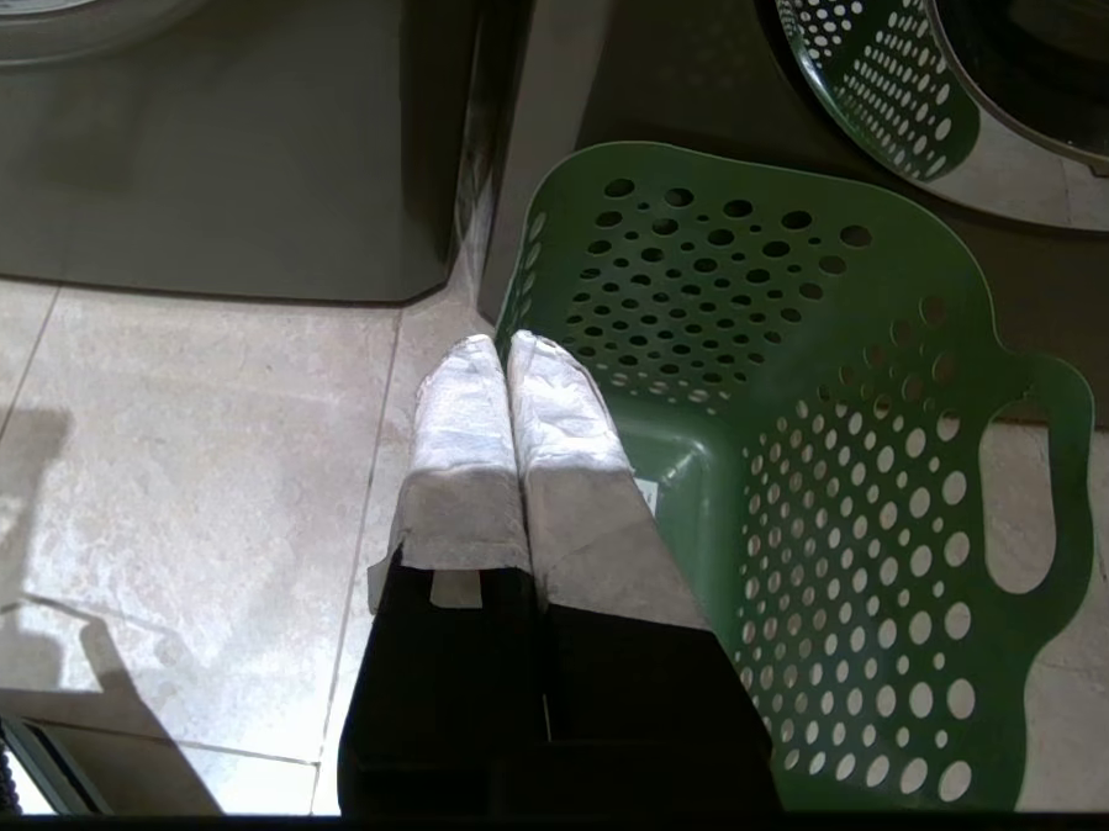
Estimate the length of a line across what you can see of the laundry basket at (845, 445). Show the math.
Real span ≈ 35.4 cm
Opposite edges: (663, 146), (1025, 742)
Span in pixels = √((1025 - 663)² + (742 - 146)²) = 697 px
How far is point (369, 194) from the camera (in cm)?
62.0
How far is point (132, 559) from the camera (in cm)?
66.9
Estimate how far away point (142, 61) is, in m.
0.501
